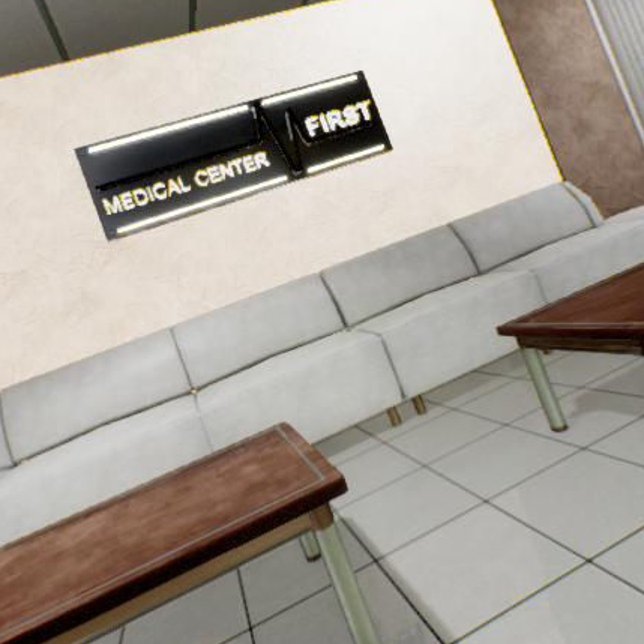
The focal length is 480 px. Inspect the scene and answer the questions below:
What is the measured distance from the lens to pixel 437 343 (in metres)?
3.20

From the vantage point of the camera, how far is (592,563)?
1.55 meters

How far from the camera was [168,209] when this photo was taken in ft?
11.7

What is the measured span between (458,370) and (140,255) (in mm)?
2431

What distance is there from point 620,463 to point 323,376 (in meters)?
1.52

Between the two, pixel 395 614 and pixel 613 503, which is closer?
pixel 395 614

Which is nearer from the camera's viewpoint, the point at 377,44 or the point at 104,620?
the point at 104,620

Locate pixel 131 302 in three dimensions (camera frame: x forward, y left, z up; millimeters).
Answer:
(3529, 1450, 158)

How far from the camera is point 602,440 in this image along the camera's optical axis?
2.18 metres

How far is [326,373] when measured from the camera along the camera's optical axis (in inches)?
118

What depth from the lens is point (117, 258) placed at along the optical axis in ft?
11.5

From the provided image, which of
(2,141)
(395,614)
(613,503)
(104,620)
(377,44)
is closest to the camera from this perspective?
(104,620)

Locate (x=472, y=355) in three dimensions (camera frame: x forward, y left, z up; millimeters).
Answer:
(3275, -969, -196)

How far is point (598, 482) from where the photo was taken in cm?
191

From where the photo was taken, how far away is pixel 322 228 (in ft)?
13.0

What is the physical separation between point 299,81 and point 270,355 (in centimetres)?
232

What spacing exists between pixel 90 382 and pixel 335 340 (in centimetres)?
170

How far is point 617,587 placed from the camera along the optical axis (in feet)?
4.72

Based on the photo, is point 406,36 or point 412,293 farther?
point 406,36

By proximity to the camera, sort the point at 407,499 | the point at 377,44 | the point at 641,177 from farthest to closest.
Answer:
the point at 641,177 > the point at 377,44 > the point at 407,499

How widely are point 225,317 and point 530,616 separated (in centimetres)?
259

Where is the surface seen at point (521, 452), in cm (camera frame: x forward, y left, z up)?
(232, -89, -57)

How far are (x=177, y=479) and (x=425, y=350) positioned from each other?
6.05 feet
